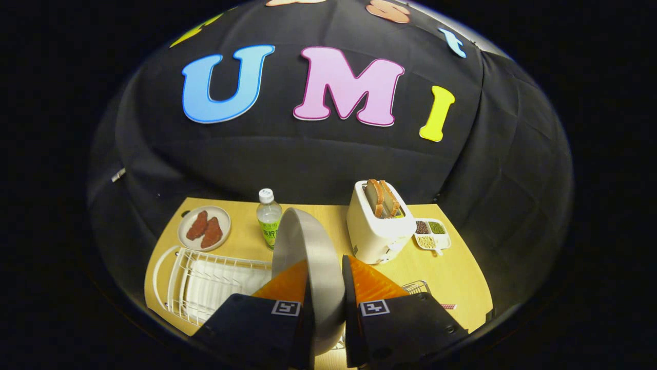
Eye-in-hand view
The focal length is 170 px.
Point (x=223, y=107) — depth in centimeters? No need to be exact.
38 cm
Distance, point (x=402, y=171) to point (x=263, y=242) in centimeters? No need to be exact.
65 cm
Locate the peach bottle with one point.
I don't see any peach bottle in this image.
Point to a small bottle, then give the depth in centimeters.
(x=268, y=218), 34 cm
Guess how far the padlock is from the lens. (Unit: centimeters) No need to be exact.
I don't see any padlock in this image.
Is there a desk in view? Answer yes or no.
yes
